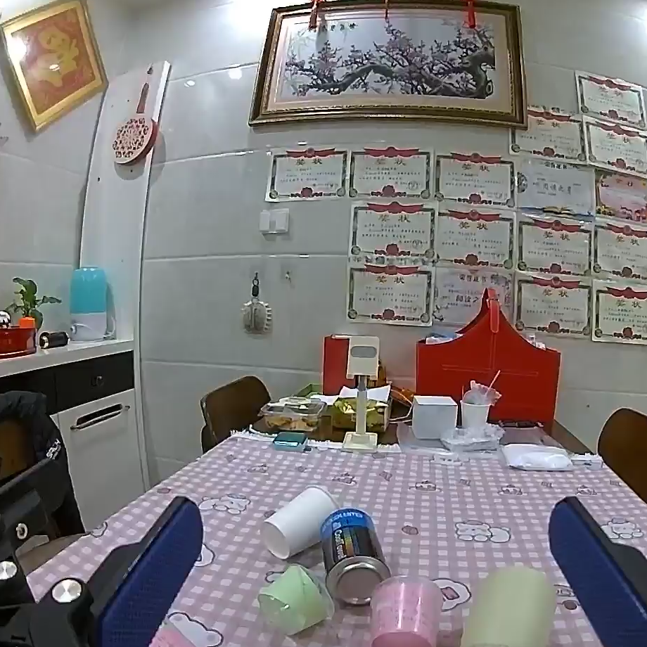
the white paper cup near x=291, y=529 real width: 59mm.
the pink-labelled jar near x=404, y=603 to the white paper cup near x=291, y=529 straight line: 186mm.
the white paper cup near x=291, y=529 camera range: 475mm.
